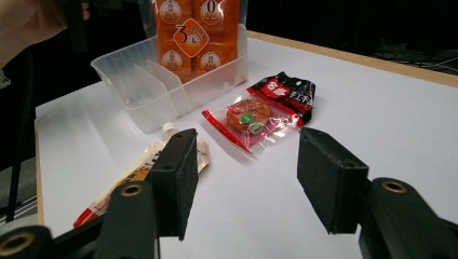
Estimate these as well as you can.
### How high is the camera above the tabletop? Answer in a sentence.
It's 8.1in up.

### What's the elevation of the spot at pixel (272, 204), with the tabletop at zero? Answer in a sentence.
It's 0.0in up.

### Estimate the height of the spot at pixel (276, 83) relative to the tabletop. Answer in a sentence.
It's 0.8in up.

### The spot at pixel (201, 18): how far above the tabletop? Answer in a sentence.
Its height is 4.5in.

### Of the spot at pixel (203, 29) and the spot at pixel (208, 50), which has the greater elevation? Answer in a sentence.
The spot at pixel (203, 29) is higher.

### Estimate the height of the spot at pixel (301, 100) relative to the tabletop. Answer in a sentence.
It's 0.7in up.

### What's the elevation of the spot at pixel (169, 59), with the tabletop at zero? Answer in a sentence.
Its height is 2.4in.

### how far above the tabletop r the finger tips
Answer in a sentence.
The tips are 5.1in up.

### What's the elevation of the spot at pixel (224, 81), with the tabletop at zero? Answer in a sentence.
Its height is 0.9in.

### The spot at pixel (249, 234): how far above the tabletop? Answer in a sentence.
Its height is 0.0in.

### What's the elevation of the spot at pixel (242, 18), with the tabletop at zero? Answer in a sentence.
Its height is 3.9in.

